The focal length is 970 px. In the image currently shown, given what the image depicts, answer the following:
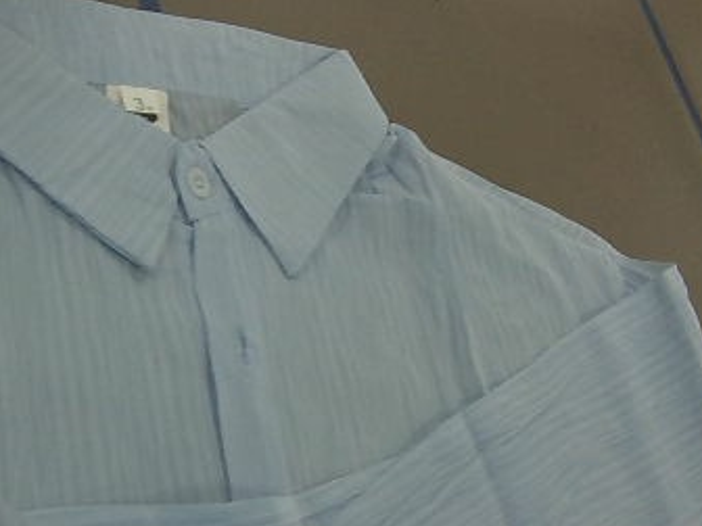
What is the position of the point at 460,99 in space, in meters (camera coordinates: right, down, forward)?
(0.055, -0.084, 0.503)

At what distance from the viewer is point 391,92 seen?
472 millimetres

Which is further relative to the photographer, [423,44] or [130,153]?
[423,44]

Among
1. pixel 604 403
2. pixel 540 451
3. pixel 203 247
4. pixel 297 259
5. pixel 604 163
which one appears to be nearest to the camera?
pixel 203 247

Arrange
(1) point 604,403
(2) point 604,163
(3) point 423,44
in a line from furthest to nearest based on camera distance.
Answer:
1. (2) point 604,163
2. (3) point 423,44
3. (1) point 604,403

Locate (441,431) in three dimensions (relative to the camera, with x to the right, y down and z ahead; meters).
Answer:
(0.035, 0.065, 0.381)

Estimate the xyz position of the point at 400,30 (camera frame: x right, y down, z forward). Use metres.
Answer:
(0.025, -0.118, 0.499)

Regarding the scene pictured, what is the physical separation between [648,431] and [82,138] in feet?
0.951

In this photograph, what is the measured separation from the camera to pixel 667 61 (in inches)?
26.28

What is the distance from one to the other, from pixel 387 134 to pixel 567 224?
4.80 inches

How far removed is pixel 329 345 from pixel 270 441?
0.054 meters

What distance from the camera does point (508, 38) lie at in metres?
0.559

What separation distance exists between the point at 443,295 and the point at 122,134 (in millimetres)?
155

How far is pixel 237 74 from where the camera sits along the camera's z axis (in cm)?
40.7

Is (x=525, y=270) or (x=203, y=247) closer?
(x=203, y=247)

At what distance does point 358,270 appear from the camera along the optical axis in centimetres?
40.0

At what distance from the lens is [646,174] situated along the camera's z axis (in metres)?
0.581

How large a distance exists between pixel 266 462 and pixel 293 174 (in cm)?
12.6

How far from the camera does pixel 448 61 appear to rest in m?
0.512

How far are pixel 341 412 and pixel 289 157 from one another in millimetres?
109

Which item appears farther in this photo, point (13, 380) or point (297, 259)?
point (297, 259)

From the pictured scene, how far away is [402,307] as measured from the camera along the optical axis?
15.93 inches

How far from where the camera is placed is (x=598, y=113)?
0.580 metres
